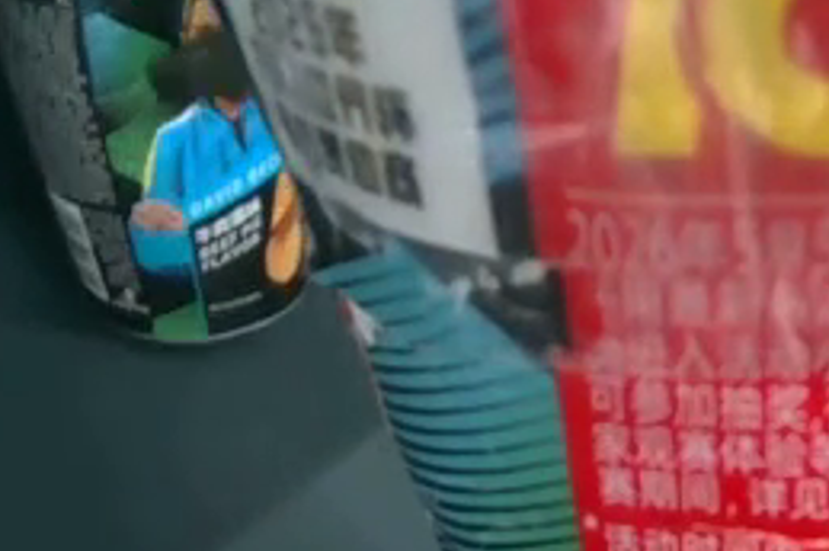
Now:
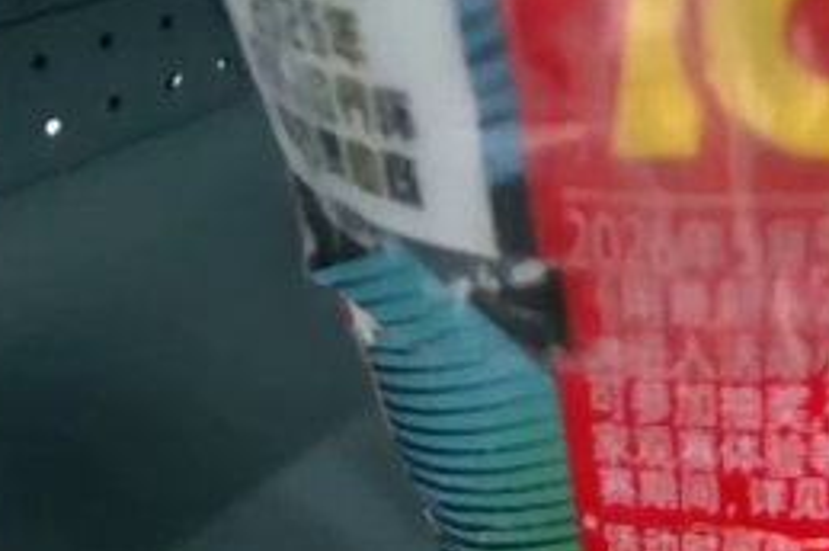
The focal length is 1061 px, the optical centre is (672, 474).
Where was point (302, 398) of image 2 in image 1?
[321, 408]
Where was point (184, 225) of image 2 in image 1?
hidden
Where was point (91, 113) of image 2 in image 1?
hidden
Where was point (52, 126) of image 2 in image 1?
hidden
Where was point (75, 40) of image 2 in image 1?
hidden
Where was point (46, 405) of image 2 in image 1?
[58, 414]
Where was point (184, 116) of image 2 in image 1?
hidden
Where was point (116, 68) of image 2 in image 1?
hidden
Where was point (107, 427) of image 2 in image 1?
[120, 438]
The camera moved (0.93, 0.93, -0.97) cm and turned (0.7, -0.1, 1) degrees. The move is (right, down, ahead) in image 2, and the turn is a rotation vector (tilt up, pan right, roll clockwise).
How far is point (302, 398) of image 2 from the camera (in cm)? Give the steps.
In image 1: (321, 408)
Lens distortion: small
With the camera's turn undone = (321, 408) rotated by (-0.7, 0.1, -1) degrees = (322, 427)
Disparity in y = 427 − 398 = 29 px
Pixels from centre = 427 − 474 = -47 px
Depth = (focal length × move down − pixels from centre × move ahead) ÷ disparity = (1061 × 0.93 − (-47) × (-0.97)) ÷ 29 = (986.73 − 45.59) ÷ 29 = 941.14 ÷ 29 = 32.5 cm
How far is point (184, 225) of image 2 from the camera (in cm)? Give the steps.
In image 1: hidden, so can't triangulate
Estimated depth ≈ 34.9 cm
